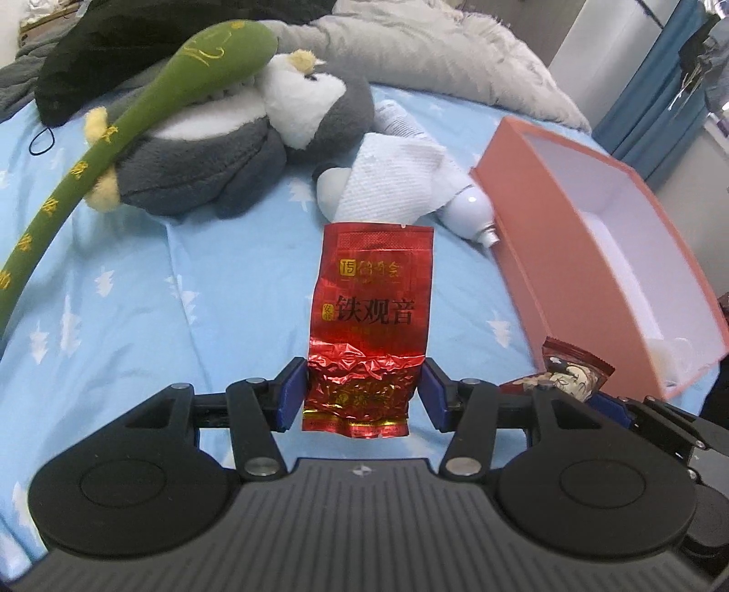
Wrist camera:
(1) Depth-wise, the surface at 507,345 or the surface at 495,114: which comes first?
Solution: The surface at 507,345
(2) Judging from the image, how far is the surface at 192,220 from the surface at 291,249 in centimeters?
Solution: 10.0 centimeters
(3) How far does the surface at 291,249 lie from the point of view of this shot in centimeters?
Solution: 30.4 centimeters
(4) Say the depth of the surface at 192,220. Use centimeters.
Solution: 28.7 centimeters
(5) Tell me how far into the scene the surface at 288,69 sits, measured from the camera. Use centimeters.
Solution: 28.6 centimeters
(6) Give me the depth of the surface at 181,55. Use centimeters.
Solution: 21.9 centimeters
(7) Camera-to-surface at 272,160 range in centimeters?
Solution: 30.6 centimeters
